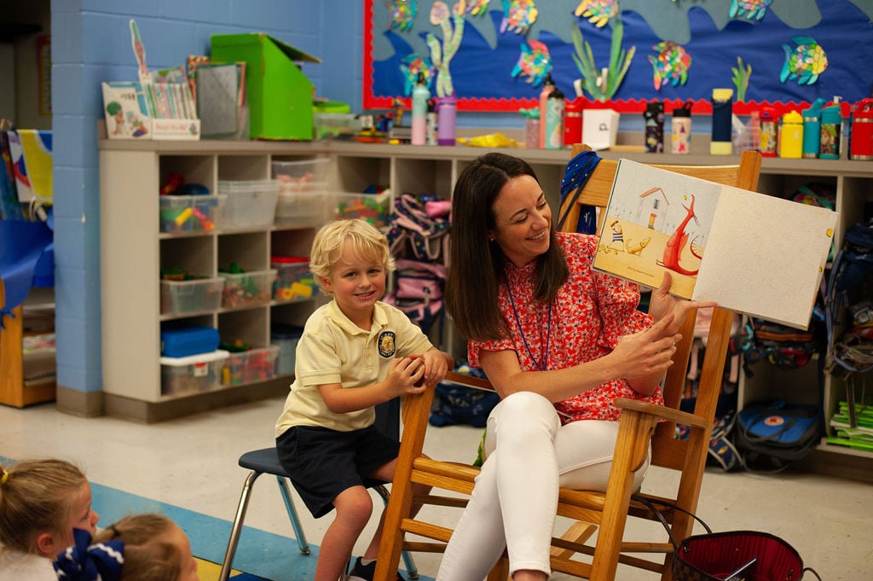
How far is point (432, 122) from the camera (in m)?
4.59
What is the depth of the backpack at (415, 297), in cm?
452.7
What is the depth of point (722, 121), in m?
3.86
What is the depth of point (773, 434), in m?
3.75
